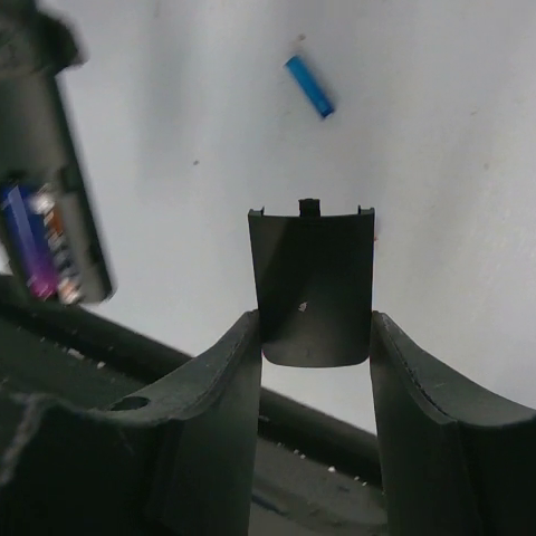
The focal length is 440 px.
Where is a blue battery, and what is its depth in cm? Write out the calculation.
Pixel: (297, 67)
Endpoints: (290, 58), (330, 114)
Apparent span = √((330 - 290)² + (114 - 58)²) = 69 px
Physical span ≈ 4.3 cm
Depth = focal length · physical span / apparent span = 440 · 4.3 / 69 = 27.4 cm
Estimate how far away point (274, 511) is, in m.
0.363
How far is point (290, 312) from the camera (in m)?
0.142
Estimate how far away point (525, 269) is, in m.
0.281
